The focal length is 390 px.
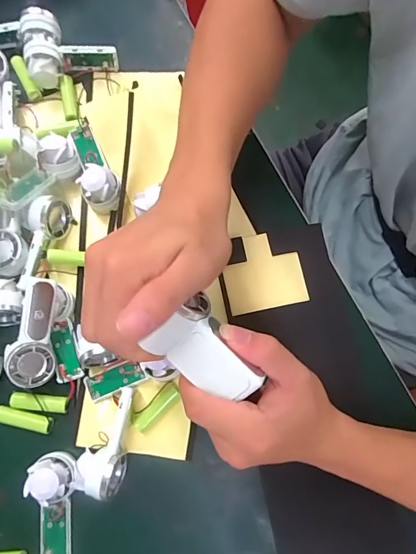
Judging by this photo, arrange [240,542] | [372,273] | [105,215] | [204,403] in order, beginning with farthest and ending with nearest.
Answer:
[372,273]
[105,215]
[240,542]
[204,403]

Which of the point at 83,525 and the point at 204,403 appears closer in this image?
the point at 204,403

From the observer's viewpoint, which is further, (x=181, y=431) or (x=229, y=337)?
(x=181, y=431)

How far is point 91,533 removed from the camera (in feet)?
1.069

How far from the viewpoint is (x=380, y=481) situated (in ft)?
0.905

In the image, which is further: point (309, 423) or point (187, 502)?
point (187, 502)

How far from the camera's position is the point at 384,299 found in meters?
0.462

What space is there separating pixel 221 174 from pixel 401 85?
141 mm

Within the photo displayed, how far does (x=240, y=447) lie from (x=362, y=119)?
0.428m

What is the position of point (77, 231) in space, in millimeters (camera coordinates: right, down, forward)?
(-132, -44, 409)

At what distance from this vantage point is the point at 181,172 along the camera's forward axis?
28.8cm

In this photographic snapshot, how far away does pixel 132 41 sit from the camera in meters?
0.470

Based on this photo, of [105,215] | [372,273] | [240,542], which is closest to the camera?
[240,542]

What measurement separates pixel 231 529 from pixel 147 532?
0.246ft

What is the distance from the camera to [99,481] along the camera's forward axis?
1.001 ft

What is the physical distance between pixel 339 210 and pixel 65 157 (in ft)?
1.031

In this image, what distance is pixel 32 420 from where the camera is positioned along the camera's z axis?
1.125 ft

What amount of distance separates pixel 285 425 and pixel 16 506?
0.260 metres

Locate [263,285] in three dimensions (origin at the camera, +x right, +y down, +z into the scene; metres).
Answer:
(0.054, 0.010, 0.383)

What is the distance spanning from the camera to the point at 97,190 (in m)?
0.379

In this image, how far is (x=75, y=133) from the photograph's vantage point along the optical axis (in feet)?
1.380

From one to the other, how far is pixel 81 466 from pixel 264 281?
23.3cm

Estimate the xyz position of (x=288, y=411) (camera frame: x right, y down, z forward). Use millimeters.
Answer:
(52, 87, 245)
